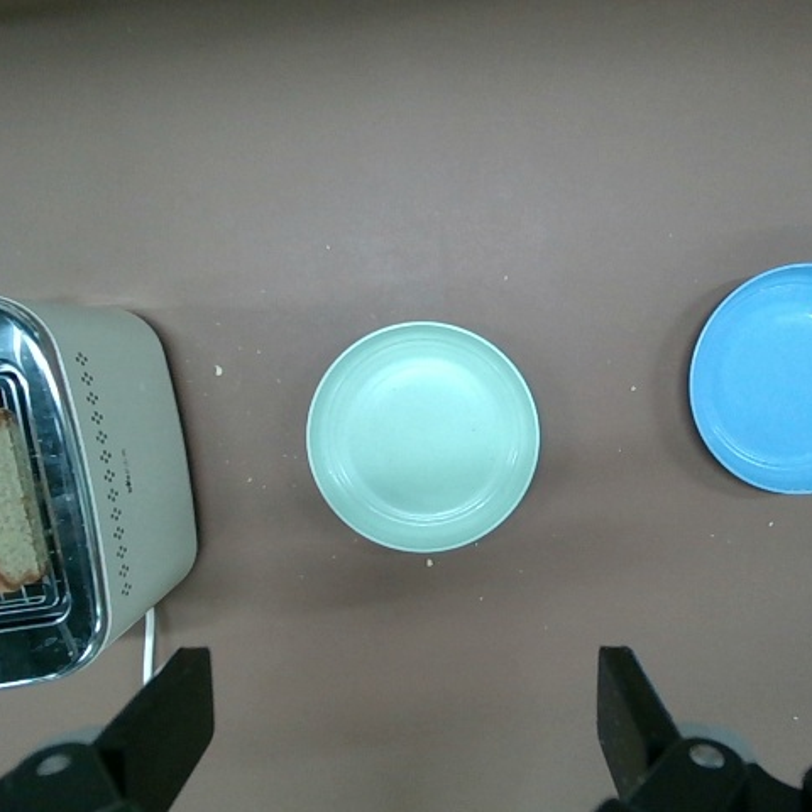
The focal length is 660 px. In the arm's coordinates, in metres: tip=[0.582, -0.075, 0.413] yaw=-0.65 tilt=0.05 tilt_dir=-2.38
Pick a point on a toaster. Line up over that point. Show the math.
Toaster: at (80, 373)
Where the gripper would land: (440, 421)
Gap right in the image ≈ -0.231 m
Gap up in the image ≈ 0.058 m
Image right, in the arm's axes = (cos(yaw), sin(yaw)) = (cos(-0.65), sin(-0.65)) = (0.796, -0.605)
Image up, in the arm's axes = (-sin(yaw), cos(yaw)) = (0.605, 0.796)
Move = gap right × image right + gap up × image up = -0.231 × (0.796, -0.605) + 0.058 × (0.605, 0.796) = (-0.149, 0.186) m
Target = tip + move = (0.582, -0.075) + (-0.149, 0.186) = (0.433, 0.111) m
Length of the move = √((-0.149)² + 0.186²) = 0.238 m
Lined up before the move (within 0.02 m)? 0.238 ≥ 0.02, so no
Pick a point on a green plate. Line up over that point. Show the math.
Green plate: at (422, 418)
Where the gripper would land: (440, 421)
Gap right in the image ≈ -0.016 m
Gap up in the image ≈ 0.003 m
Image right, in the arm's axes = (cos(yaw), sin(yaw)) = (cos(-0.65), sin(-0.65)) = (0.796, -0.605)
Image up, in the arm's axes = (-sin(yaw), cos(yaw)) = (0.605, 0.796)
Move = gap right × image right + gap up × image up = -0.016 × (0.796, -0.605) + 0.003 × (0.605, 0.796) = (-0.011, 0.012) m
Target = tip + move = (0.582, -0.075) + (-0.011, 0.012) = (0.571, -0.063) m
Length of the move = √((-0.011)² + 0.012²) = 0.016 m
Lined up before the move (within 0.02 m)? 0.016 < 0.02, so yes
